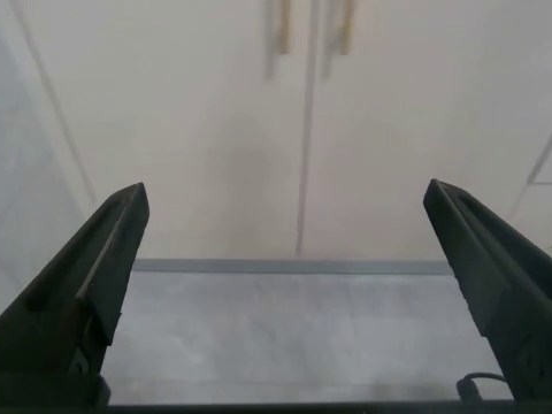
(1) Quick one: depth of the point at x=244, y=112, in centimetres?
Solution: 59.2
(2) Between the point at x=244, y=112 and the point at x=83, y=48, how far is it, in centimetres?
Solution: 24.8
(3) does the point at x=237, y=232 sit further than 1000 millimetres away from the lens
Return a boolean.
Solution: false
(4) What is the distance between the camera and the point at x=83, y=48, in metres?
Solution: 0.529
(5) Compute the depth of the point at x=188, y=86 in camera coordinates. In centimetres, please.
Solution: 56.4
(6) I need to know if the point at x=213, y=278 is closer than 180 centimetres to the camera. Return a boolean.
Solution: true
